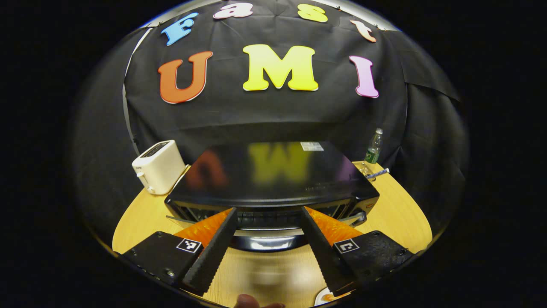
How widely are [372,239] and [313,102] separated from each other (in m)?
0.580

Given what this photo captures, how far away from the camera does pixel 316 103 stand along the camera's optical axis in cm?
52.7

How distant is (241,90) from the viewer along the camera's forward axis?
0.489 m

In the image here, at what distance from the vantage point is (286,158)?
23.8 centimetres

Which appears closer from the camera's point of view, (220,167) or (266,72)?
(220,167)

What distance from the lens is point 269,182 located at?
0.583 ft

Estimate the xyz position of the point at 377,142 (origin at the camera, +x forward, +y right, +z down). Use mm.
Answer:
(408, 398, -64)

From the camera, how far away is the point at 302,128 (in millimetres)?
568

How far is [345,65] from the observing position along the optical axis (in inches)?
17.14

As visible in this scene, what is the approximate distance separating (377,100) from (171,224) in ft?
3.364

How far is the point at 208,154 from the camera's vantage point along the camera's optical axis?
0.858 ft

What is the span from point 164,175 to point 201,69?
50.8cm

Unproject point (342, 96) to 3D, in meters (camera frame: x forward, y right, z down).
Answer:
(0.507, 0.319, -0.312)

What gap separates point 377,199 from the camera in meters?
0.143

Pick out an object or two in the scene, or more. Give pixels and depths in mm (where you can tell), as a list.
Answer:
- oven door handle (267, 243)
- electric oven (273, 179): 183 mm

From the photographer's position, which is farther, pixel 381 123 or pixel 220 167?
pixel 381 123

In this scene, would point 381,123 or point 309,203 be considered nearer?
point 309,203

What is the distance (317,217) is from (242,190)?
96 mm
